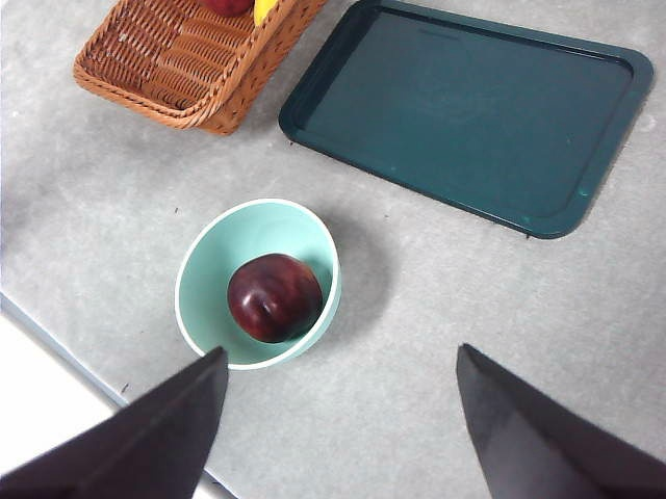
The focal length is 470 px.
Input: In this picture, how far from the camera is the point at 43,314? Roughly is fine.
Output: 43 centimetres.
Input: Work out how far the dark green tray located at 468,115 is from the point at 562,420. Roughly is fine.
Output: I get 33 centimetres.
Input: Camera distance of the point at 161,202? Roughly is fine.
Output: 44 centimetres or so.
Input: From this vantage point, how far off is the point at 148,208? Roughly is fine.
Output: It's roughly 44 centimetres from the lens.
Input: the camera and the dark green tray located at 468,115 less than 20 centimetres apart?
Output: No.
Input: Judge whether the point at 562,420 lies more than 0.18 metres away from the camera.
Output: No.
